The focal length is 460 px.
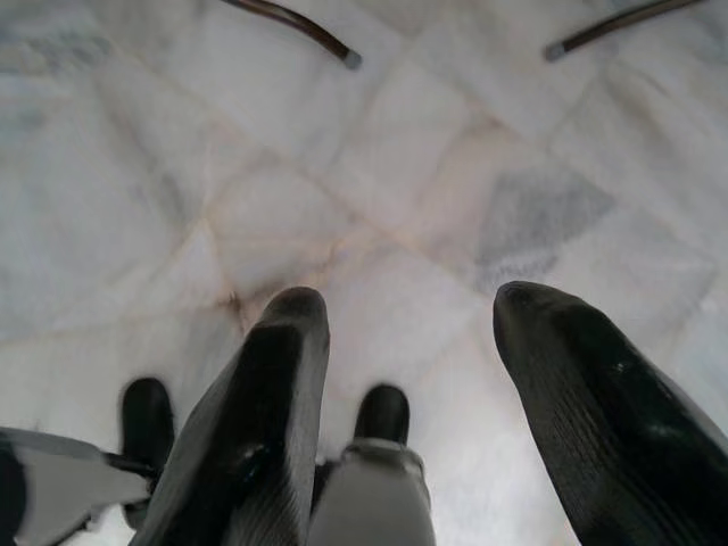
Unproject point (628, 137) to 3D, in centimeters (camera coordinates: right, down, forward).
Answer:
(40.5, -20.1, 69.3)

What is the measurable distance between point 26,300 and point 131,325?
0.513ft

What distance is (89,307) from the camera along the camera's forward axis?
2.124 ft

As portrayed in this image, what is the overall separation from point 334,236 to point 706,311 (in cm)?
54.1

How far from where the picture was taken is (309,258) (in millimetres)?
661

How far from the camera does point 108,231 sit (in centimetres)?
66.7

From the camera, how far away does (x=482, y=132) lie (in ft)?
2.272

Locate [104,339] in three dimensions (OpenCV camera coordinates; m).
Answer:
(-0.362, 0.099, 0.640)

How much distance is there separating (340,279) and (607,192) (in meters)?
0.417

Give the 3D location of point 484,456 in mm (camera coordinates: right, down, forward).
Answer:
(162, 251, 610)

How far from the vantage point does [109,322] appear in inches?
25.36

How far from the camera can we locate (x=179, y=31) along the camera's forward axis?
74.4 centimetres

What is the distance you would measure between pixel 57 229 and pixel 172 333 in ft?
0.772

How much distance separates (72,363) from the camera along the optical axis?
634 millimetres

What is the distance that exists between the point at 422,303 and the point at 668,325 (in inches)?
13.74

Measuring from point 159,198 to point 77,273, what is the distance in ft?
0.515

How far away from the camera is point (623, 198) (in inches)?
26.61

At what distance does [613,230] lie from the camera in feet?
2.191
